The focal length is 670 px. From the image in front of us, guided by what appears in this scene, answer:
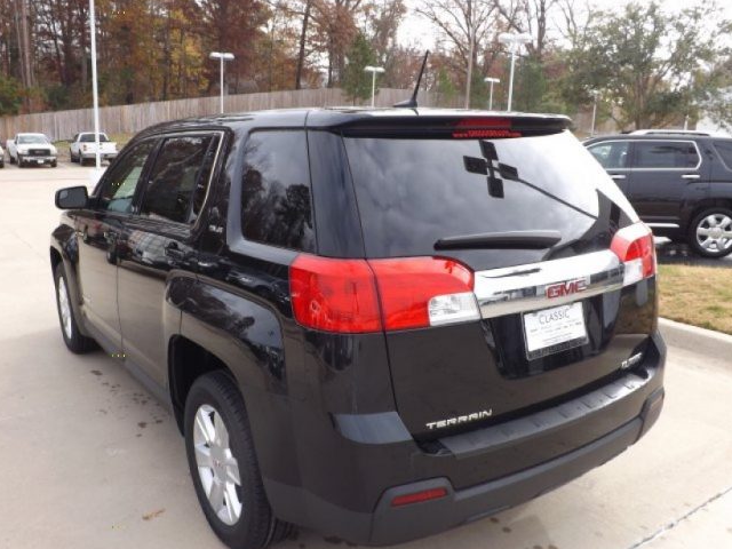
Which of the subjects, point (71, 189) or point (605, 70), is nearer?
point (71, 189)

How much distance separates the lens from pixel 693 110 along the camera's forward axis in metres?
26.2

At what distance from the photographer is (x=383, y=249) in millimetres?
2156

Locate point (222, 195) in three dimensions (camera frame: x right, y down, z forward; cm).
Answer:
(-60, -33, 276)

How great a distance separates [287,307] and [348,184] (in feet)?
1.49

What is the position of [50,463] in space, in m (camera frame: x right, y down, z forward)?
(-1.68, 1.01, 3.45)

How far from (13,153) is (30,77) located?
21.8 metres

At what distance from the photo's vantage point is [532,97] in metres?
46.1

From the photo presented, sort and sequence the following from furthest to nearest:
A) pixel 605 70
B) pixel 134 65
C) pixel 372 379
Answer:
pixel 134 65, pixel 605 70, pixel 372 379

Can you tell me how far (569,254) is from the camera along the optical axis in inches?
98.9

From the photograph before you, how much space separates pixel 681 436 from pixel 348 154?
2860mm

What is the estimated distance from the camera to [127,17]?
177 feet

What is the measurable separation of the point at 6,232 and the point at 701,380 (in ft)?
36.0

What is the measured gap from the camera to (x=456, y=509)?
7.24 ft

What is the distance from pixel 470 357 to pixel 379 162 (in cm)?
73

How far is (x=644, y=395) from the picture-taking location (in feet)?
9.25

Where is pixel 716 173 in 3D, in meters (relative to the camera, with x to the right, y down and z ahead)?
(5.03, -1.45, 9.83)

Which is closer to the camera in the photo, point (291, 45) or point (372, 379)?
point (372, 379)

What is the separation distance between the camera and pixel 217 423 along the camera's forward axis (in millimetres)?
2726

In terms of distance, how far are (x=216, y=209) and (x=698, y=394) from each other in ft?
11.7

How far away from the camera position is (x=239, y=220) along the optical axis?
8.55 ft

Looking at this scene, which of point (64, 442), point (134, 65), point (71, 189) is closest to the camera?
point (64, 442)
